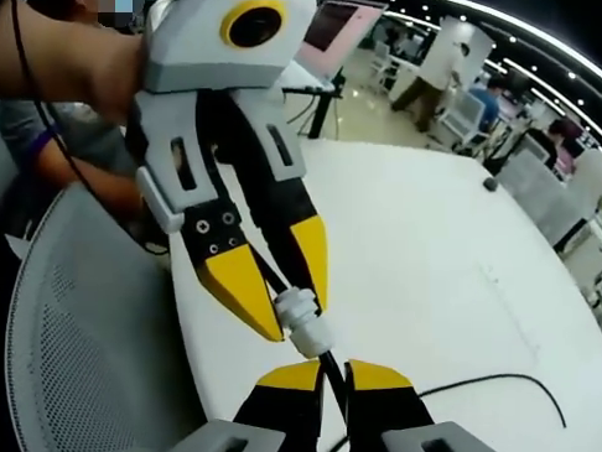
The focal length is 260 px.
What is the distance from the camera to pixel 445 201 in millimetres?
627

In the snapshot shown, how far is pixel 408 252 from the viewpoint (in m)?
0.455

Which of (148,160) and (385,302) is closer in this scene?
(148,160)

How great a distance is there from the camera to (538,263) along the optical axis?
56.9 centimetres

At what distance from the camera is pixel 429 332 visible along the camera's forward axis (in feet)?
1.130

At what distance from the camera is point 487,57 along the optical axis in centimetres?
356.9

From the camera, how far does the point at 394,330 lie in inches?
13.32

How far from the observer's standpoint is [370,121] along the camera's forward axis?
2.916 m

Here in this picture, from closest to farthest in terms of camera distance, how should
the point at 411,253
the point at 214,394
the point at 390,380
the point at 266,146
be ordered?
the point at 390,380, the point at 266,146, the point at 214,394, the point at 411,253

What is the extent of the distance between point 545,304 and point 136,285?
0.889 metres

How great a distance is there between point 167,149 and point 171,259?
11.02 inches

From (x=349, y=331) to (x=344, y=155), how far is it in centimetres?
45.0

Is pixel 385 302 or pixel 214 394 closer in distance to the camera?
pixel 214 394

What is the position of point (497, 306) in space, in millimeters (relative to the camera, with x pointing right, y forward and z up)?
(401, 409, -165)

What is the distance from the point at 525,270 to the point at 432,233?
35.6 centimetres

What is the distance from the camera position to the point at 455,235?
53.1 cm

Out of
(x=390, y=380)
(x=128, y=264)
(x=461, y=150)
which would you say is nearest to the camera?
(x=390, y=380)

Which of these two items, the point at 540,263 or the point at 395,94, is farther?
the point at 395,94

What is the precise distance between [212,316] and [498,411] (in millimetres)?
469

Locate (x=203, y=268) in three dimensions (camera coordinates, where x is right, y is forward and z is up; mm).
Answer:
(-41, 103, -17)

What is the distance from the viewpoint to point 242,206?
1.426 ft

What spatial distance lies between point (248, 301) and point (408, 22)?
6202 millimetres

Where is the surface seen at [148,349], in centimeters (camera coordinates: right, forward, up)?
(-18.4, 24.4, -14.2)
